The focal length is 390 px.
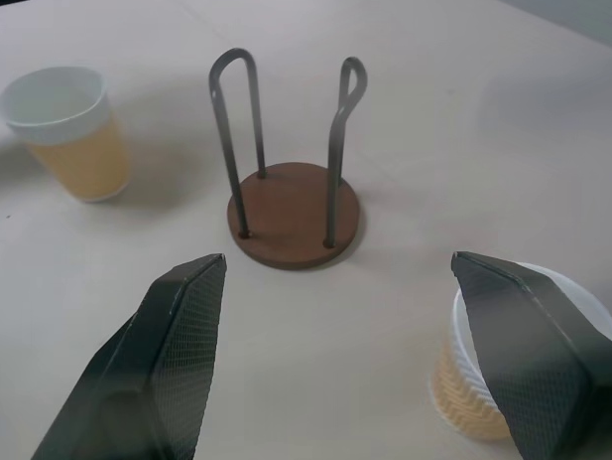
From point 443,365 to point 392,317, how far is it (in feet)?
0.203

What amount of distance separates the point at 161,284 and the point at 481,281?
6.9 centimetres

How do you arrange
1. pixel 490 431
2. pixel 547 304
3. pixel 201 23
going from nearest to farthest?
pixel 547 304
pixel 490 431
pixel 201 23

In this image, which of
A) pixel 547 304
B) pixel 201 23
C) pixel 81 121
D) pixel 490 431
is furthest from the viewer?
pixel 201 23

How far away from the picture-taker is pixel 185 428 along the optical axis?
70 mm

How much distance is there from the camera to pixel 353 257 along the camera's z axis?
0.961 ft

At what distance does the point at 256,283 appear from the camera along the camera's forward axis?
278mm

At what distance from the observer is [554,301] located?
0.230 feet

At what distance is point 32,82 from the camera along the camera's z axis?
0.290 metres

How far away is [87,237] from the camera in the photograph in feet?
0.984

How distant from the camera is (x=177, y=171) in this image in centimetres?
34.3

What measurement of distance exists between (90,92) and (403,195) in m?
0.263

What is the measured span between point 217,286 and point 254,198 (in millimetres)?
224

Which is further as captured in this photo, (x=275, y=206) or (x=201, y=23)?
(x=201, y=23)

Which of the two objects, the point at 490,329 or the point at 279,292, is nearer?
the point at 490,329

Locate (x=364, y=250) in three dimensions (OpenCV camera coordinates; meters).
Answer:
(0.044, 0.016, 0.296)

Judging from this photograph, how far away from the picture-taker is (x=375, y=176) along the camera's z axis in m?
0.344

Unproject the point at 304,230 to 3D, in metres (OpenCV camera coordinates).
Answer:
(-0.002, 0.000, 0.298)

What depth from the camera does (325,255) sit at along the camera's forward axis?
0.936 feet

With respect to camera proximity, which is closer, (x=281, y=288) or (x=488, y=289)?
(x=488, y=289)

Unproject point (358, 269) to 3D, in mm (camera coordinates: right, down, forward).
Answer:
(38, 29, 286)

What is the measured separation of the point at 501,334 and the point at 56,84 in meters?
0.345

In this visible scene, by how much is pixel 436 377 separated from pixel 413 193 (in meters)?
0.160
